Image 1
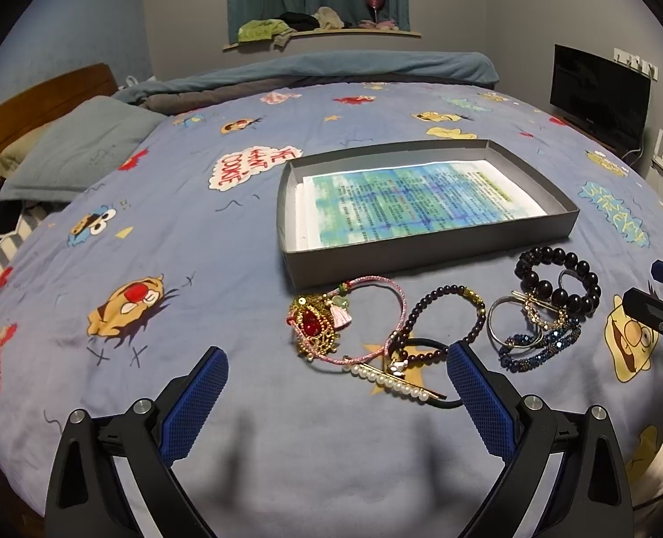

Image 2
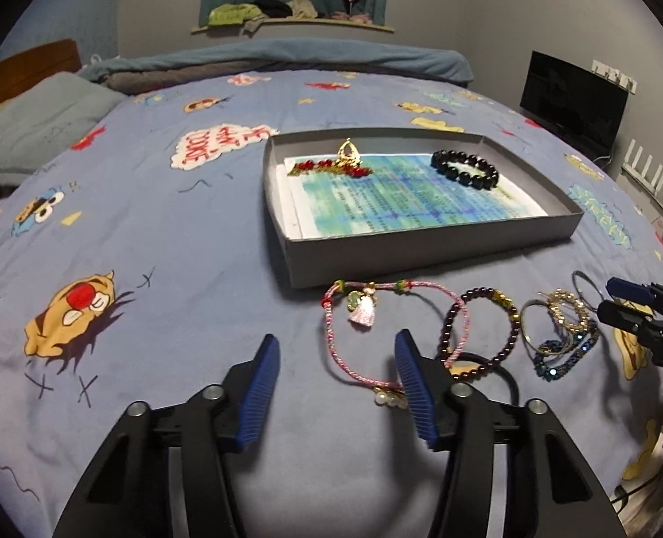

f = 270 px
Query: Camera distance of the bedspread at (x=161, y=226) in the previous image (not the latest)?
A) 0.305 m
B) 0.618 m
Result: A)
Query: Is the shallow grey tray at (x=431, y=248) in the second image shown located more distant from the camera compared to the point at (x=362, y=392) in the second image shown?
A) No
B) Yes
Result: B)
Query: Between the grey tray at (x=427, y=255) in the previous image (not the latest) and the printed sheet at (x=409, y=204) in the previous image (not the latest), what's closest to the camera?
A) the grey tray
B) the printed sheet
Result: A)
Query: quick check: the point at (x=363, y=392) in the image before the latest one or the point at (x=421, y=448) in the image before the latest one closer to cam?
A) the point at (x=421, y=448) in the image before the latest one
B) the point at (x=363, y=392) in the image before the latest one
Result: A)
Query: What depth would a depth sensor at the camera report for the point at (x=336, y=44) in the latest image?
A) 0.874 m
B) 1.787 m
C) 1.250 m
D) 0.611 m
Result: A)
